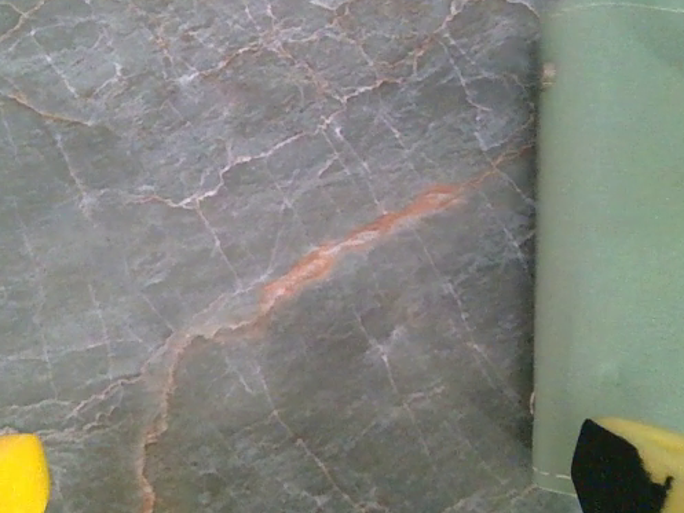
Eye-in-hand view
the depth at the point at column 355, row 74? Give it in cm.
It's roughly 13.4 cm from the lens.
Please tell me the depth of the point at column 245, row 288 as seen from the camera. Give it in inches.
The point at column 245, row 288 sits about 5.0 in away.
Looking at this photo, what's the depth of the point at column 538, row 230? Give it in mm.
It's 130 mm away.
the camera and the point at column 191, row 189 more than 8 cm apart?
Yes.
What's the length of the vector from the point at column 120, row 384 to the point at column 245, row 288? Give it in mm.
Best guess: 36 mm.
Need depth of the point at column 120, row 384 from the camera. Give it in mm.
Looks like 121 mm.
